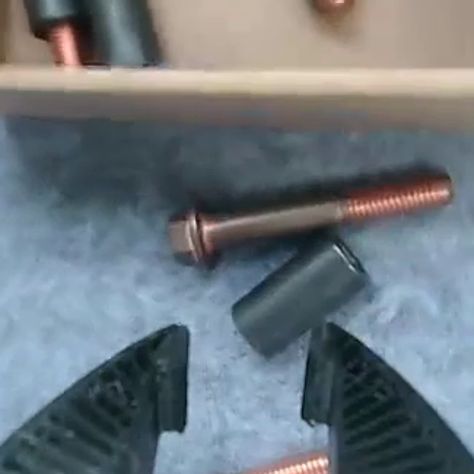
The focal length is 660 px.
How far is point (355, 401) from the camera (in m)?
0.104
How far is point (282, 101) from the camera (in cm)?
14.1
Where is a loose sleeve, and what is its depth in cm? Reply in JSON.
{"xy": [298, 295], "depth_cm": 16.8}
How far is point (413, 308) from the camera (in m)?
0.174
